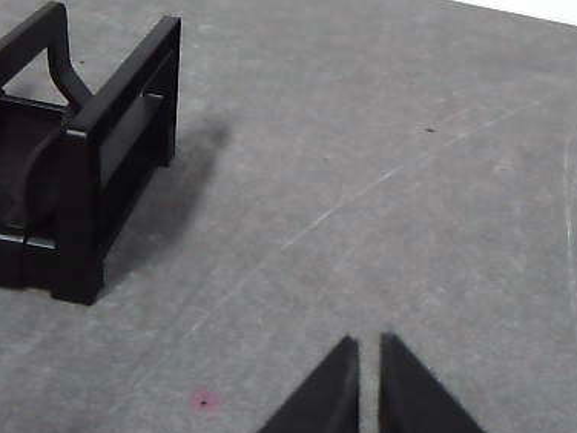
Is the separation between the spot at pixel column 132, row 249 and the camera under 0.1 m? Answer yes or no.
No.
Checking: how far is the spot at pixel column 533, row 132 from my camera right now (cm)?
47.0 cm.
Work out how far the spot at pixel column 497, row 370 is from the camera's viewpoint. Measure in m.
0.286 m.
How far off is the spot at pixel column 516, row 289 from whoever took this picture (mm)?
329 mm.
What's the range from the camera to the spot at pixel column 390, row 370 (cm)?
10.4 cm.
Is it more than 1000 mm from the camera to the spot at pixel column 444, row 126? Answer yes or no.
No.
